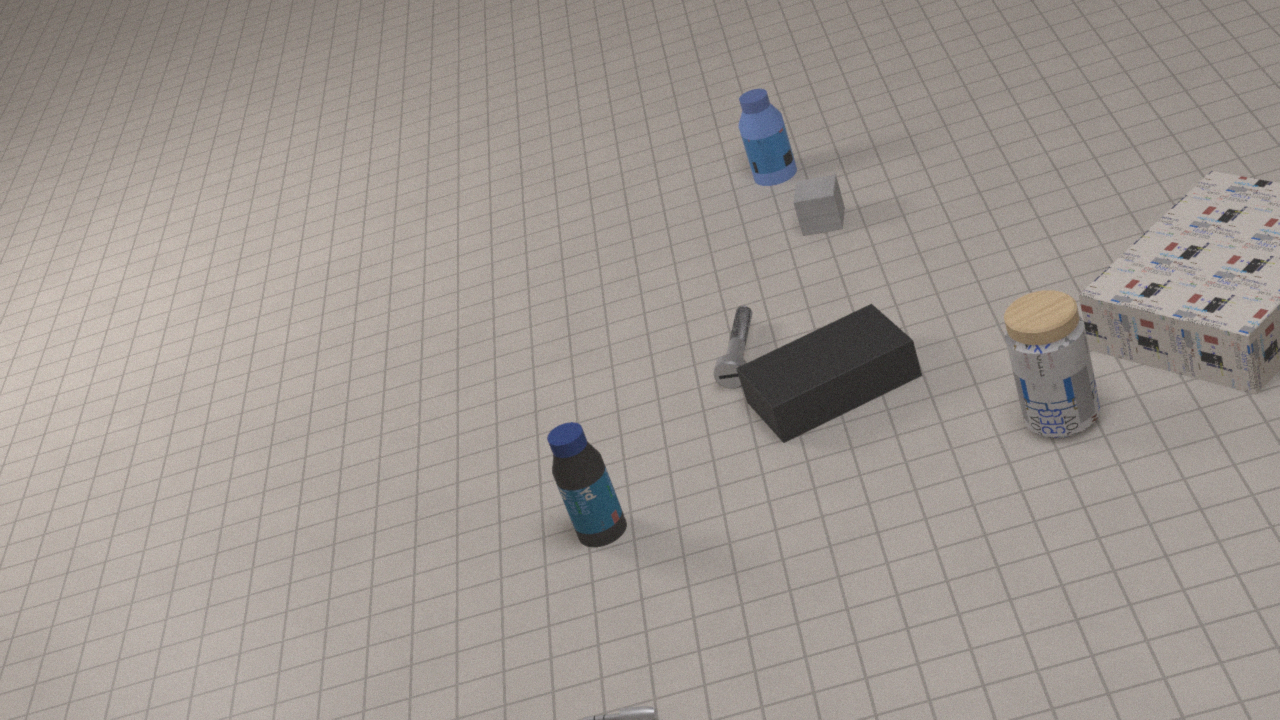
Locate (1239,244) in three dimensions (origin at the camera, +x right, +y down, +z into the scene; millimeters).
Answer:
(492, -95, 1549)

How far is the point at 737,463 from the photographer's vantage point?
160.2cm

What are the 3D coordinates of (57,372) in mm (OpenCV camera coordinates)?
(-651, 14, 2111)

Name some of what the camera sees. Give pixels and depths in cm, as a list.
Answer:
- block [819, 205]: 185.6 cm
- box [829, 372]: 160.2 cm

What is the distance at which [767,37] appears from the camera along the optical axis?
229.2cm

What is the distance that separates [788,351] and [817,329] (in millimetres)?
36

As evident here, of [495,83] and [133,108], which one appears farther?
[133,108]

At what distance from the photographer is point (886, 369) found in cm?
161.0

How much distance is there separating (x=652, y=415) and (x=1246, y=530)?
1.802 ft

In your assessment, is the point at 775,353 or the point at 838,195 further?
the point at 838,195

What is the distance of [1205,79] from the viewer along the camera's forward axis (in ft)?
6.24

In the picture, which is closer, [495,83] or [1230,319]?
[1230,319]

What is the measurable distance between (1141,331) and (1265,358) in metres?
0.10

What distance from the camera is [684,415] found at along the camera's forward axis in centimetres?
168.4

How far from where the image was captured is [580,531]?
1560 mm

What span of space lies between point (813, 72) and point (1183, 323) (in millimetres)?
784

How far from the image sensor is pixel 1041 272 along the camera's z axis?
5.593 ft

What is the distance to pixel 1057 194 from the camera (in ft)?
5.92
